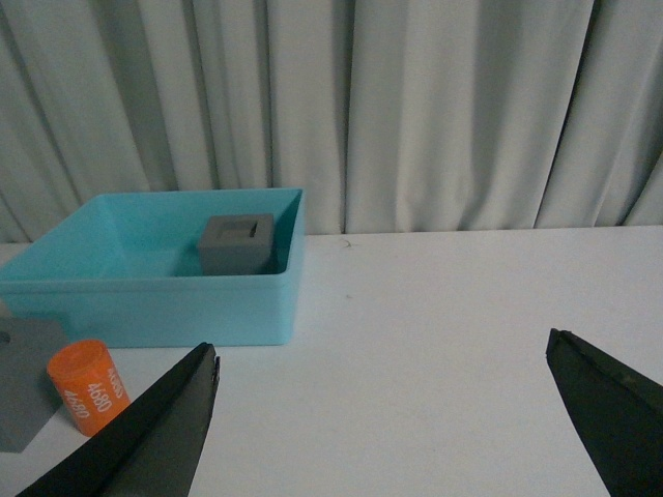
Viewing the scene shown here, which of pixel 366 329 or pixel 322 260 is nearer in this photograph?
pixel 366 329

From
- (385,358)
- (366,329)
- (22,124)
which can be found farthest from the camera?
(22,124)

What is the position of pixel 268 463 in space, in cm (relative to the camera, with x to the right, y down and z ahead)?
(-5.5, 18.2, 35.5)

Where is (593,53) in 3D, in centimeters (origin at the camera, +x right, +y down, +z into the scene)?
(34.8, -26.7, 54.4)

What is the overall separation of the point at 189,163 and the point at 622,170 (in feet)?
2.219

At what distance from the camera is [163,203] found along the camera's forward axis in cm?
62.0

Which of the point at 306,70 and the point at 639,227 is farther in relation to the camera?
the point at 639,227

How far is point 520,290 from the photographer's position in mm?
557

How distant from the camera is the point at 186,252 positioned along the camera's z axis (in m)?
0.654

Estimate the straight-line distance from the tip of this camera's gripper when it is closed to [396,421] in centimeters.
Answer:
32.2

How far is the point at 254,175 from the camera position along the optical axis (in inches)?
24.94

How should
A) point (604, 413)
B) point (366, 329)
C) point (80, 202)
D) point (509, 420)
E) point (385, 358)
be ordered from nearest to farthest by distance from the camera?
point (604, 413) < point (509, 420) < point (385, 358) < point (366, 329) < point (80, 202)

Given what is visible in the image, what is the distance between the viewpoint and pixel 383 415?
39.3cm

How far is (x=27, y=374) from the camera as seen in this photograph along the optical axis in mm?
369

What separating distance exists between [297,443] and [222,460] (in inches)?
2.63

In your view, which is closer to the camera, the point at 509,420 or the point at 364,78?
the point at 509,420

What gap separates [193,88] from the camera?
0.570 m

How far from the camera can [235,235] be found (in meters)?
0.541

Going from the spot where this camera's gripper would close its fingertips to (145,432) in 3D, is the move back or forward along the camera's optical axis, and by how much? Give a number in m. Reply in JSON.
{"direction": "back", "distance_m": 0.031}

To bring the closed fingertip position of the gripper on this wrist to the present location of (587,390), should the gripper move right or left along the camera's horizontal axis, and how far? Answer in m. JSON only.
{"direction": "right", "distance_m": 0.046}

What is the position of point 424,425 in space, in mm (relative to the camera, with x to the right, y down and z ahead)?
(86, 160, 383)

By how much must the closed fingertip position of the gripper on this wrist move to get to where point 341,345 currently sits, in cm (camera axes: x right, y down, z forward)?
(0.3, 8.4, 37.8)

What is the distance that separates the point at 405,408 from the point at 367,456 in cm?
6.4

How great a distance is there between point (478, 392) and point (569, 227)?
0.428 meters

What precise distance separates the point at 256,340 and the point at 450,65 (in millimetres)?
443

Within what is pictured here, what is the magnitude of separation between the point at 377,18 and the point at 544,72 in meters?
0.245

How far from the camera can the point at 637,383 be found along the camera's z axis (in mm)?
77
